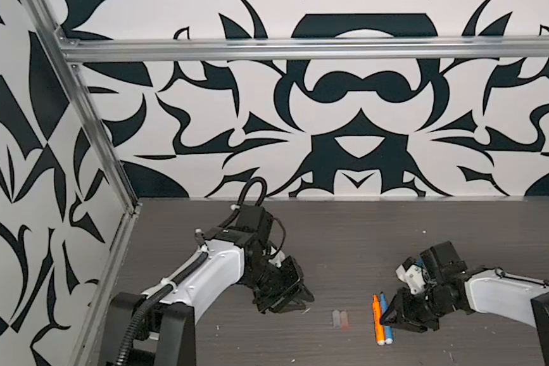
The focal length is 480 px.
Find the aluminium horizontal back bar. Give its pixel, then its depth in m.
(63, 45), 0.928 m
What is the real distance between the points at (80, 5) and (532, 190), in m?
1.10
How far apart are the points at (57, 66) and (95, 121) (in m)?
0.14
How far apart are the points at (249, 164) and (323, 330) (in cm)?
46.7
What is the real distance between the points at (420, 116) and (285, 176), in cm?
36.4
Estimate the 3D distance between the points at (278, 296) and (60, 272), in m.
0.49
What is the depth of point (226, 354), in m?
0.97
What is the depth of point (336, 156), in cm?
116.9
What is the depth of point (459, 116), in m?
1.10
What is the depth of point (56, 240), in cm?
96.7
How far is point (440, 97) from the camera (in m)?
1.06
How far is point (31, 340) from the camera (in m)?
0.90
